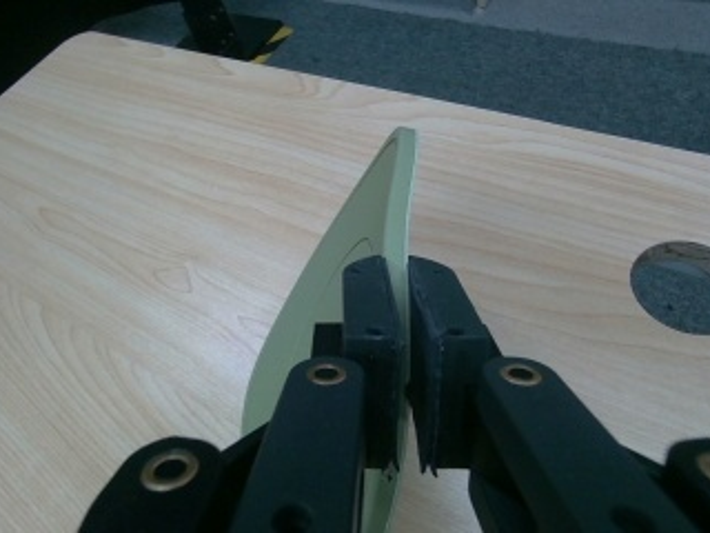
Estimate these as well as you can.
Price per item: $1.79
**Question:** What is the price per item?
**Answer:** $1.79

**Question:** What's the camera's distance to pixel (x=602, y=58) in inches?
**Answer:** 45.3

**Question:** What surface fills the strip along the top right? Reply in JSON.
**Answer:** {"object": "carpet"}

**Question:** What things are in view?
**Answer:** Black gripper, pale green plate, wooden table, carpet

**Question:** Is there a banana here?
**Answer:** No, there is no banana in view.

